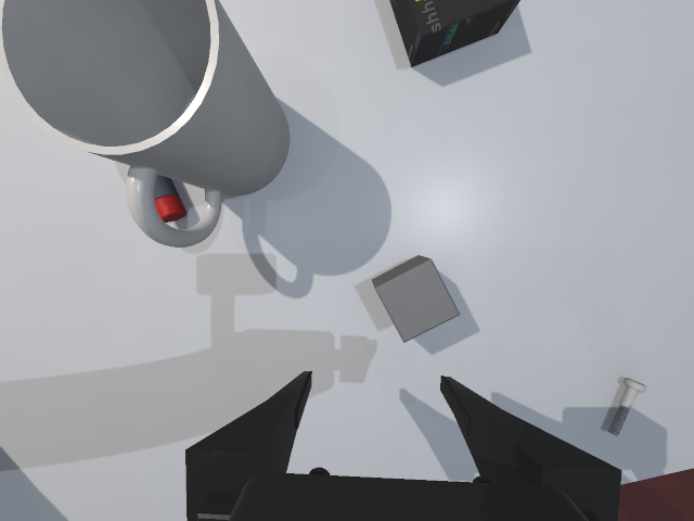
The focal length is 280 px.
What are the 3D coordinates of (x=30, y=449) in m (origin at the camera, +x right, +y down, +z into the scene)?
(-0.265, 0.159, 0.232)

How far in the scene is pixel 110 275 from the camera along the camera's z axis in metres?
0.22

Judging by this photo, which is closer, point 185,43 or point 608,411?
point 185,43

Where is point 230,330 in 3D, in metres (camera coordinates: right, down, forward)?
(-0.091, 0.055, 0.217)

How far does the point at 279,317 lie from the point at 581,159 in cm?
24.9

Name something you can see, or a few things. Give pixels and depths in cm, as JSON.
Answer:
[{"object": "block", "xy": [415, 296], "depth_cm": 17.0}, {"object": "mug", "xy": [142, 90], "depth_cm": 16.4}, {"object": "bolt", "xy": [626, 405], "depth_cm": 20.2}]

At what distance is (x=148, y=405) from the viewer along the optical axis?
0.23m

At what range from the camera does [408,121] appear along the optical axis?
0.652 feet

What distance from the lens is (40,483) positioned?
0.23 m

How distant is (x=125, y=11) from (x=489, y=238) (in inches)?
9.61

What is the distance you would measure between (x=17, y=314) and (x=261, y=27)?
29.2cm

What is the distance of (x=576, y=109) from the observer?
0.19 metres

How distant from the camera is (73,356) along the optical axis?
223mm

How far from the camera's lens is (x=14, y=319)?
22.3 cm

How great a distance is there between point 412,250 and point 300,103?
0.440 feet

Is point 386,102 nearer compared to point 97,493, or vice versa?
point 386,102

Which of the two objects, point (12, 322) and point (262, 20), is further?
point (12, 322)

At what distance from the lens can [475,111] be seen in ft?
0.64
